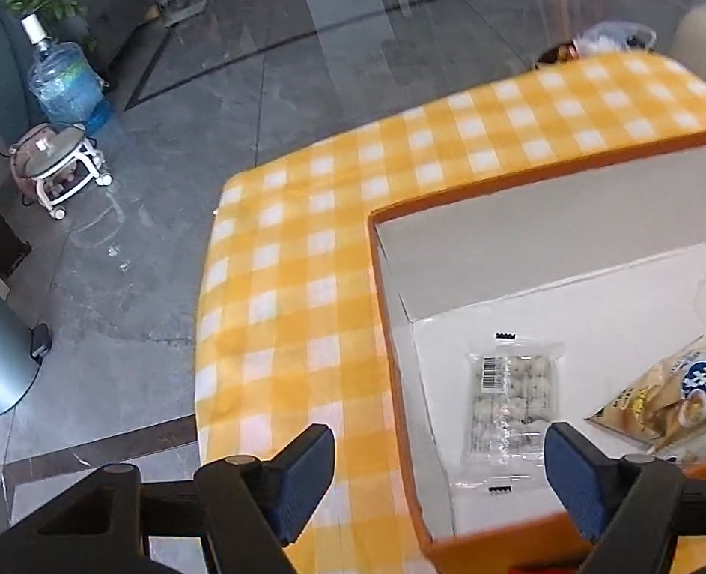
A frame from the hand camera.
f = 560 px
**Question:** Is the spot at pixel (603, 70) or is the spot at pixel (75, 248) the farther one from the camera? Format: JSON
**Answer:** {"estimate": "spot at pixel (75, 248)"}

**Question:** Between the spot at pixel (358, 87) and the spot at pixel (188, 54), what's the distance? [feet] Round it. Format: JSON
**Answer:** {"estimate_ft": 4}

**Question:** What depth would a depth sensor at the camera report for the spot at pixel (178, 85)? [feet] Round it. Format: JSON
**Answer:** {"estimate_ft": 7}

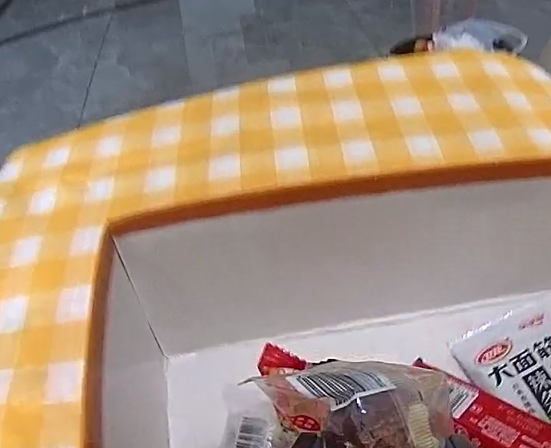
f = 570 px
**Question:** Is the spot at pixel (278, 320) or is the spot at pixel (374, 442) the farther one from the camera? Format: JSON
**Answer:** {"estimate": "spot at pixel (278, 320)"}

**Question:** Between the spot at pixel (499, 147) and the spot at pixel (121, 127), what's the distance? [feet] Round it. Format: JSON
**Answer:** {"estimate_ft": 1}

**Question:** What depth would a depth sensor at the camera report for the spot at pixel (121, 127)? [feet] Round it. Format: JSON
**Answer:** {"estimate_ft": 2}

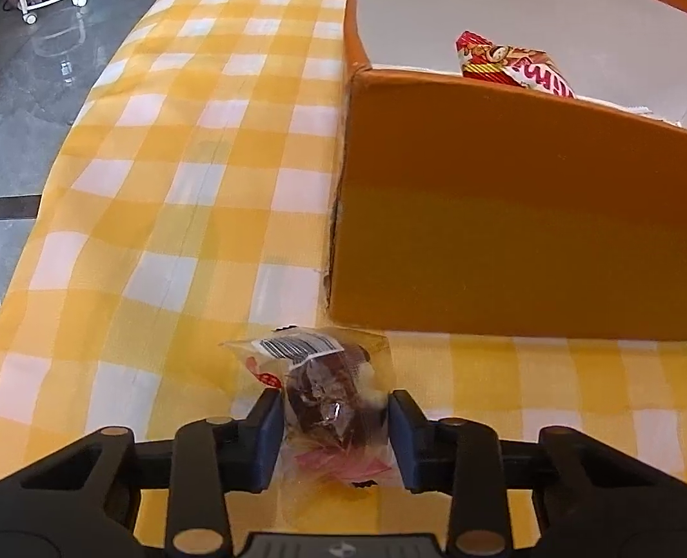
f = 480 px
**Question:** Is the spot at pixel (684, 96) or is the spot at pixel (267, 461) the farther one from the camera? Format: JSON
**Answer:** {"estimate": "spot at pixel (684, 96)"}

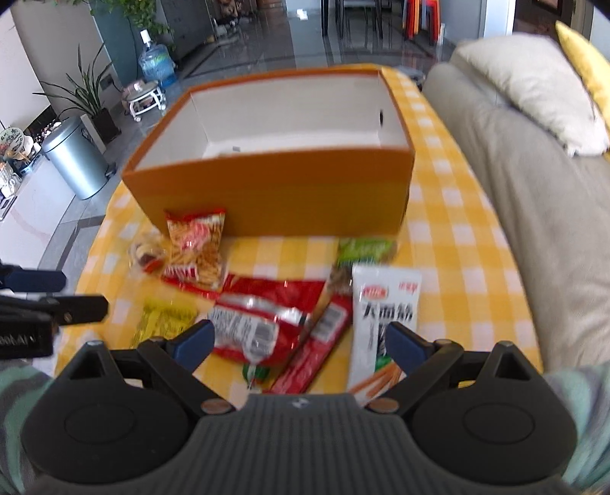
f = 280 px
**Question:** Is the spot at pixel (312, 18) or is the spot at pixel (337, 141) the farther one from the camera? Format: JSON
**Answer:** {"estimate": "spot at pixel (312, 18)"}

